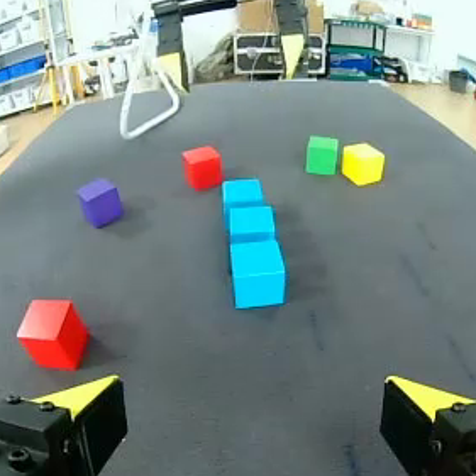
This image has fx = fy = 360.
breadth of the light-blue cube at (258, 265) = 0.03 m.
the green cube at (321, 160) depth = 0.35 m.
